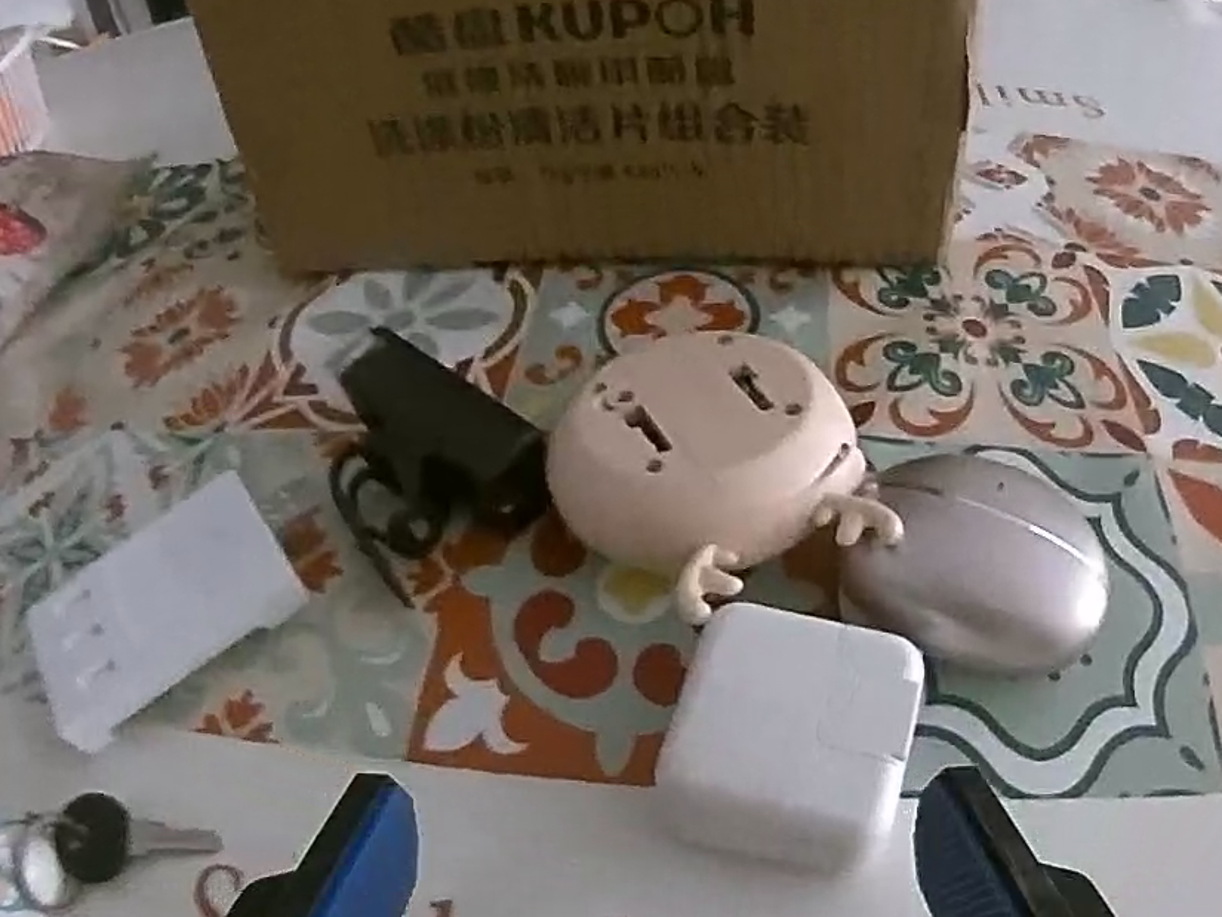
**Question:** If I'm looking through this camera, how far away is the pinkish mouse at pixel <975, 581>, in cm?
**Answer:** 18cm

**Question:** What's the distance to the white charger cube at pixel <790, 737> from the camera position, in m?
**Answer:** 0.16m

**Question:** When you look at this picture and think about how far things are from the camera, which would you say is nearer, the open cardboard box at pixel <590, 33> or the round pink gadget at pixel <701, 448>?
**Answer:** the round pink gadget

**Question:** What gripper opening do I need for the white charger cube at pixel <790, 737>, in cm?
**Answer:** 4cm

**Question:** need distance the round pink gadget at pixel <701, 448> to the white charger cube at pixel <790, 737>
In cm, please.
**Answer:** 7cm

